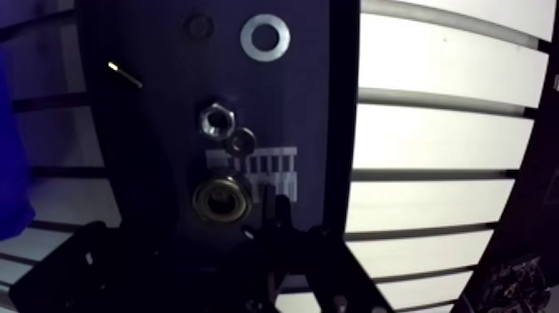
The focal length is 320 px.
From this vantage point, how far off is the spot at column 8, row 151? Answer in a sentence.
The spot at column 8, row 151 is at a depth of 15.5 centimetres.
what is distance of the spot at column 56, row 100 to the camera
Answer in a sentence.
The z-distance from the camera to the spot at column 56, row 100 is 16.3 centimetres.
What is the depth value of the spot at column 115, row 228? Answer in a sentence.
By my estimate, the spot at column 115, row 228 is 12.9 centimetres from the camera.
